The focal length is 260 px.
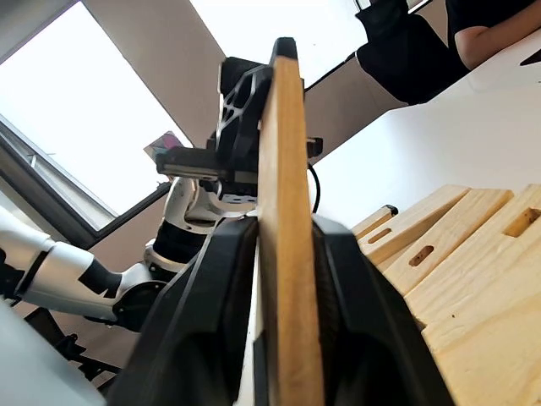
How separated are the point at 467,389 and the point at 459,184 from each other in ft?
0.845

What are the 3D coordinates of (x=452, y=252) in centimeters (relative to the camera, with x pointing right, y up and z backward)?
(15.0, -3.1, -21.7)

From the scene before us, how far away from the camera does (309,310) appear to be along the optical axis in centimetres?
6.3

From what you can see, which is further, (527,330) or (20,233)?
(20,233)

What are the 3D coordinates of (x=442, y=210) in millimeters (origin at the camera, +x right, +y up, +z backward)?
(178, 6, -273)

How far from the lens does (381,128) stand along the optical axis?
27.68 inches

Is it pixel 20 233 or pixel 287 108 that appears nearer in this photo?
pixel 287 108

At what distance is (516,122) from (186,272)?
48.0 cm

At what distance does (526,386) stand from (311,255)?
14.6 centimetres

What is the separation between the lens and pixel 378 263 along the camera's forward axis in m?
0.278

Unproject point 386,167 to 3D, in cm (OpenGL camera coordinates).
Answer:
(21.2, 9.1, -48.5)

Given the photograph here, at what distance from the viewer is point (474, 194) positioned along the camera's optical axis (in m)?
0.259

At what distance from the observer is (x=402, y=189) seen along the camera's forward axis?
15.17 inches

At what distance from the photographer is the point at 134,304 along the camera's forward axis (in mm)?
309

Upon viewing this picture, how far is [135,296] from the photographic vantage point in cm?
30.9

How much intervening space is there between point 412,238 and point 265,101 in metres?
0.243

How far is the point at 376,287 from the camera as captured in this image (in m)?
0.061

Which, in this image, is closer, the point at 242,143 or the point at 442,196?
the point at 242,143

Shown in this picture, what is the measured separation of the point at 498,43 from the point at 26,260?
111.6 centimetres

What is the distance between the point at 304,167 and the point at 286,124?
0.049 feet

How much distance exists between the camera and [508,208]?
21.4 cm

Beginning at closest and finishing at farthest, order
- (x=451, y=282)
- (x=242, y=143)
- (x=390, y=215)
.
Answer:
1. (x=242, y=143)
2. (x=451, y=282)
3. (x=390, y=215)

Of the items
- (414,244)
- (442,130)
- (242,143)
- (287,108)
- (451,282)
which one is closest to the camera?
(287,108)
